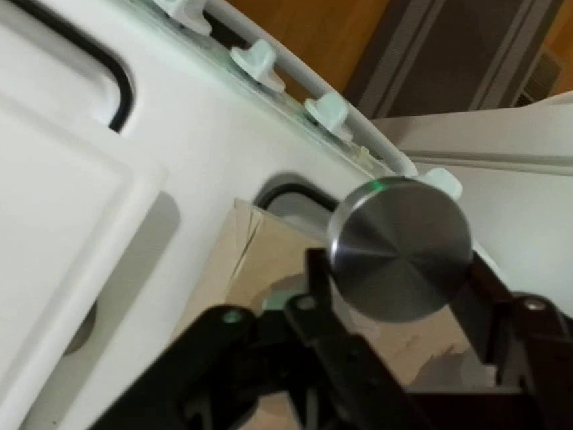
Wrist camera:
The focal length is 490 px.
1. For my lab report, what is the width of the round metal lid at pixel (396, 251) in millimeters? Answer in a sentence.
It measures about 44 mm.
2. which one is more distant the round metal lid at pixel (396, 251) or the dark curved bar at pixel (290, 192)
Answer in a sentence.
The dark curved bar is more distant.
3. Quick one: depth of the longer black handle at pixel (86, 46) in millimeters? Tell me briefly.
Depth: 292 mm.
